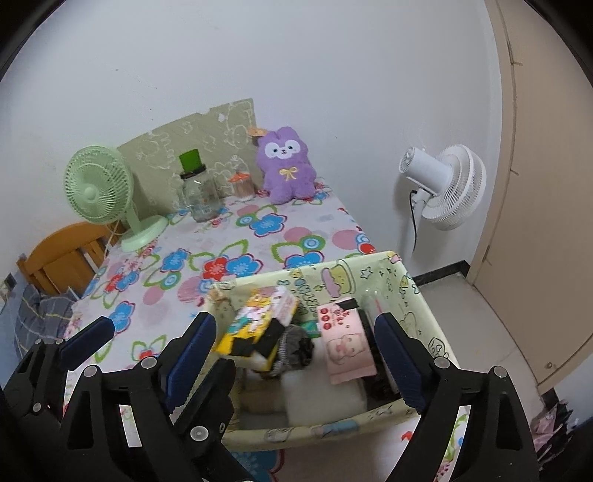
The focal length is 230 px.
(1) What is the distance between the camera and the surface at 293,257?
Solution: around 394 millimeters
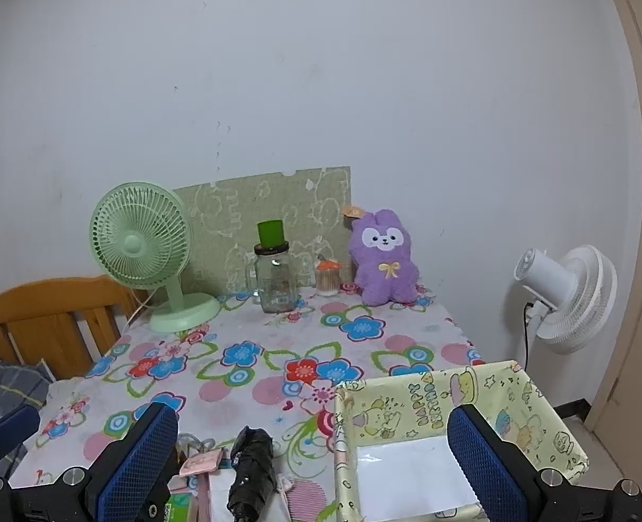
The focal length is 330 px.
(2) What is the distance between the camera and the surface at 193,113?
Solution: around 681 millimeters
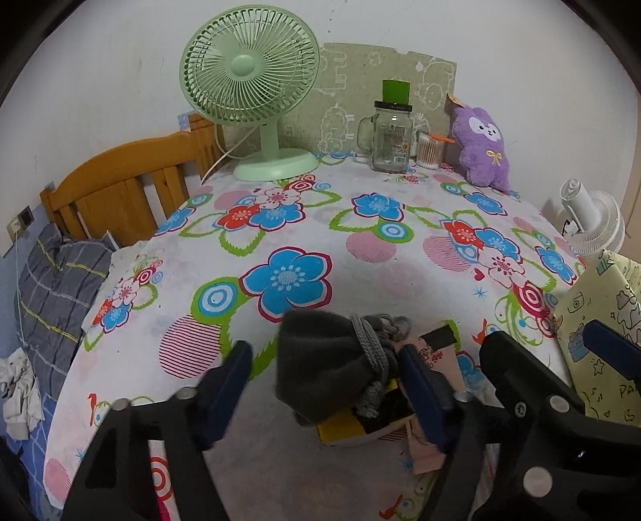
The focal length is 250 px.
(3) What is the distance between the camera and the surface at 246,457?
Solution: around 113 millimeters
